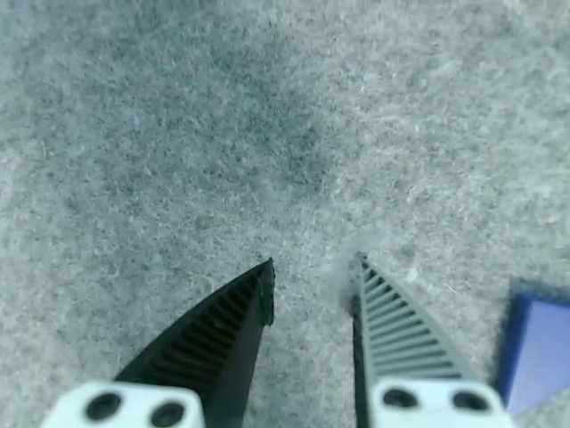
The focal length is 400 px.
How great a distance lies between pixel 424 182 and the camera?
154 millimetres

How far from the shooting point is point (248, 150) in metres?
0.16

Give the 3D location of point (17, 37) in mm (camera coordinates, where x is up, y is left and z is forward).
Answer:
(75, 113, 170)

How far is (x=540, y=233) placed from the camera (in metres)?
0.15

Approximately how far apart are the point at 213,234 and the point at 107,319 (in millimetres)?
60

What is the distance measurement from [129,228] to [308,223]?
0.247 ft

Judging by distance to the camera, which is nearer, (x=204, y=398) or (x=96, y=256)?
(x=204, y=398)

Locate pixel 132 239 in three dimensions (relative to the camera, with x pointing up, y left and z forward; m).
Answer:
(-0.010, 0.064, 0.169)

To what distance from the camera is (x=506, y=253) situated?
5.99 inches

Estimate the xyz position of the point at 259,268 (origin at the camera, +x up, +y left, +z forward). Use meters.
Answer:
(-0.018, 0.008, 0.132)

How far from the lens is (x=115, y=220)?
0.17m

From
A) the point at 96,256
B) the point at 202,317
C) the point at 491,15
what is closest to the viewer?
the point at 202,317

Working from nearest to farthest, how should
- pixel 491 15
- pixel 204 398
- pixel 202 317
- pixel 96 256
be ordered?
1. pixel 204 398
2. pixel 202 317
3. pixel 491 15
4. pixel 96 256

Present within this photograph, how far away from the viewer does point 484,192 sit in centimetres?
15.2

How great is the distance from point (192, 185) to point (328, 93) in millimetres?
65

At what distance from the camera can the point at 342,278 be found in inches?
6.27

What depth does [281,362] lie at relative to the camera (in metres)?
0.16

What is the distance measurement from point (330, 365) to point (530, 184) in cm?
10.3

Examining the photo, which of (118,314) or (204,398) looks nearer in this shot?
(204,398)

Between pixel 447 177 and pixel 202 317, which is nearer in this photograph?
pixel 202 317

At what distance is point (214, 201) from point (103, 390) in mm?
97

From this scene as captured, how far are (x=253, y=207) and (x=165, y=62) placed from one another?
0.07 m

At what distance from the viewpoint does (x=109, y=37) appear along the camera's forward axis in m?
0.17
